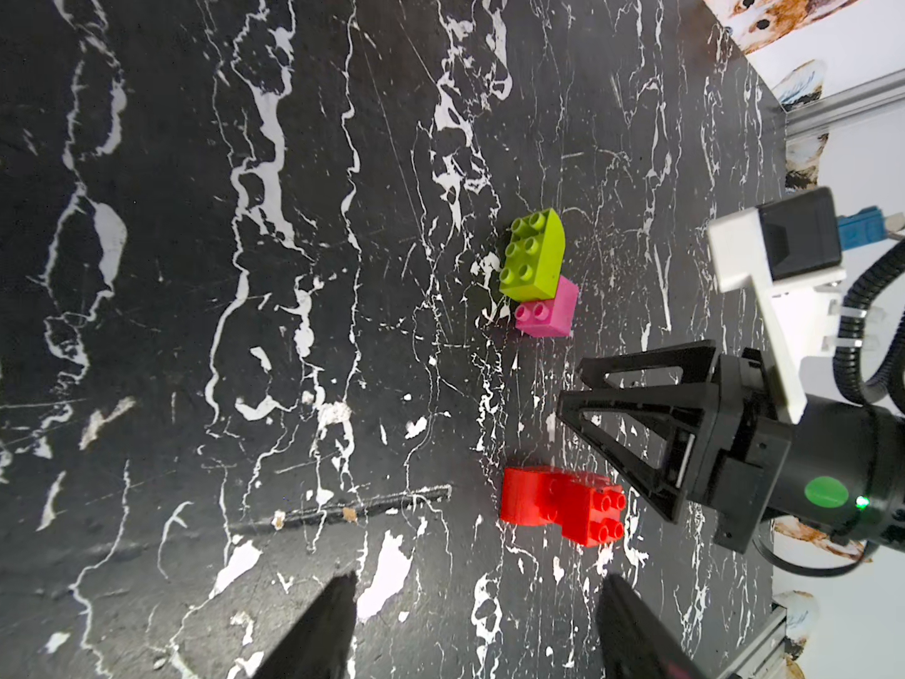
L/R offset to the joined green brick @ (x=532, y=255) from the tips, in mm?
31 right
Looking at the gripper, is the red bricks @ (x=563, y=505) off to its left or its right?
right
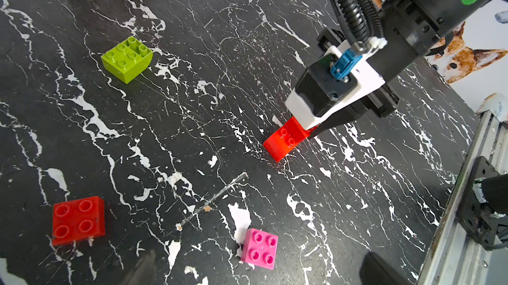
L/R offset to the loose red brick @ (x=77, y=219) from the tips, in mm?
156 left
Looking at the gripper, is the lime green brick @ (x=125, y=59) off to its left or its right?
left
